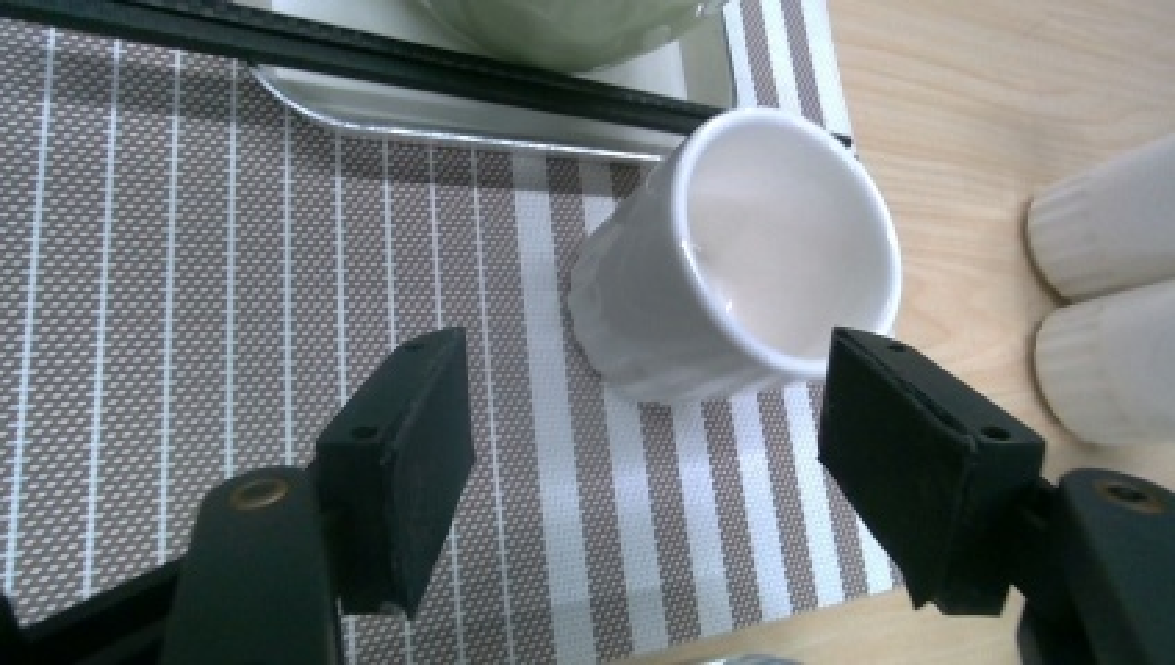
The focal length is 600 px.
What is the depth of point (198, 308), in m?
0.145
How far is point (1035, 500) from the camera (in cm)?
7.0
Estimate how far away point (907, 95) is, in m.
0.274
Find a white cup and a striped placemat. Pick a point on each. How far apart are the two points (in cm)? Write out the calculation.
White cup: pixel (741, 259), depth ≈ 18.5 cm
Striped placemat: pixel (239, 245), depth ≈ 15.2 cm
Difference across the image ≈ 13.6 cm
Depth difference = 18.5 − 15.2 = 3.3 cm
Distance = √(difference across the image² + depth difference²) = √(13.6² + 3.3²) = 14.0 cm
